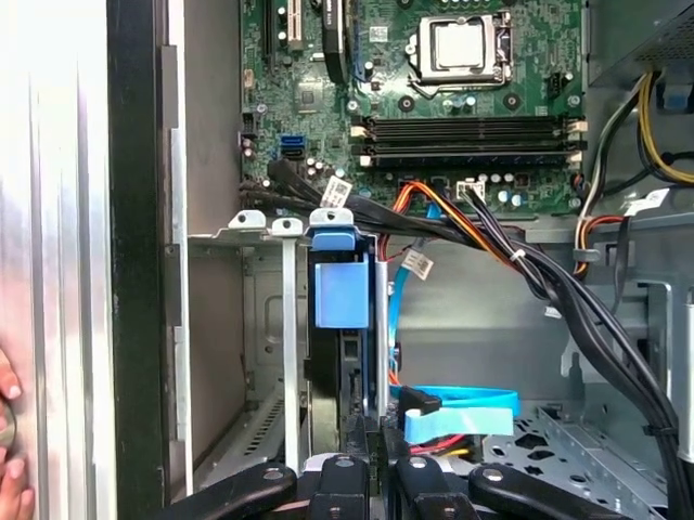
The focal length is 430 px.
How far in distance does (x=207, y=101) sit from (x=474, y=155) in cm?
17.1

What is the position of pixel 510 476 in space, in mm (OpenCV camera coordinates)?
(40, 52, 105)

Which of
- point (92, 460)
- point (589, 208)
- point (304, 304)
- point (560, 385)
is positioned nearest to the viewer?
point (304, 304)

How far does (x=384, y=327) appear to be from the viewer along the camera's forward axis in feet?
0.598

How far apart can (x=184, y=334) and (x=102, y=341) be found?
0.730 ft

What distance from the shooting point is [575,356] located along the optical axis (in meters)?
0.263

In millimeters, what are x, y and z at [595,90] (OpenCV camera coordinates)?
(182, -128, 311)

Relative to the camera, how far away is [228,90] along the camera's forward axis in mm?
285

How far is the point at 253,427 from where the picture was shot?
10.19 inches

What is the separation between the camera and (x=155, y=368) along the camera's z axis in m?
0.158

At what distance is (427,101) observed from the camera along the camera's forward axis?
12.05 inches

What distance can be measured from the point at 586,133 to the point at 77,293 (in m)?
0.408

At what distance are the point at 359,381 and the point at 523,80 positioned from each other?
0.250m

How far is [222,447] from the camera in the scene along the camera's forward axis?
230mm

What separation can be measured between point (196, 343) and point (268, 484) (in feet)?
0.461

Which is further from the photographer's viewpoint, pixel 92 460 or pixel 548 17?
pixel 92 460

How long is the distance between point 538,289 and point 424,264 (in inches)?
2.68

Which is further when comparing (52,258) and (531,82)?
(52,258)

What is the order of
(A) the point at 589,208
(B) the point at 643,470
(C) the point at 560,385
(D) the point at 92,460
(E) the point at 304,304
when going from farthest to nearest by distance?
(D) the point at 92,460 → (C) the point at 560,385 → (A) the point at 589,208 → (B) the point at 643,470 → (E) the point at 304,304

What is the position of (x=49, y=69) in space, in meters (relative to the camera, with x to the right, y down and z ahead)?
(-0.238, -0.156, 0.339)

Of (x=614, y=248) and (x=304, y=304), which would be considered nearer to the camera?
(x=304, y=304)

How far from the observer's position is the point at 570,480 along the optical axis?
225 mm

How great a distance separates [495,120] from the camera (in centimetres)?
29.9
